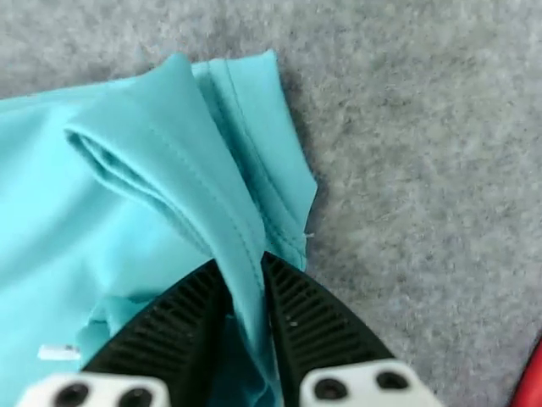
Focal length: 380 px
Distance, the surface at (244, 266) to the surface at (464, 136)? I need it in m. Return JSON.
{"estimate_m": 0.128}
Which is farther out, the surface at (489, 217) or the surface at (244, 266)? Return JSON.
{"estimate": "surface at (489, 217)"}
So is the surface at (423, 228) further from the camera than 0.4 meters, would you say? Return JSON.
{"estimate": false}
Tell me the distance from the camera to the surface at (432, 375). I need it in m. Return JSON.
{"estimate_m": 0.195}
Measure how far the surface at (432, 375) and the surface at (339, 376) are from each other. I need it in m. Return JSON.
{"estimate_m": 0.151}
Find the distance between the surface at (517, 204) and the camera. I need it in m. Return JSON.
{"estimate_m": 0.189}
Which is farther from the spot the photo was taken from, the surface at (339, 376) or the surface at (464, 136)? Return JSON.
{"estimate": "surface at (464, 136)"}
